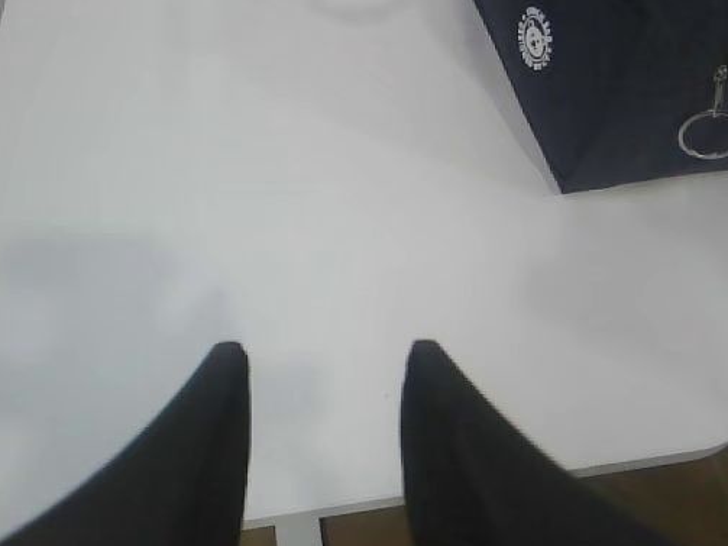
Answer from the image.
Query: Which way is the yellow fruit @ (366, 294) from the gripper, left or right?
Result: not found
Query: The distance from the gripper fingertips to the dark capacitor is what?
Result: dark capacitor not found
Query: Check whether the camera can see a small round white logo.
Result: yes
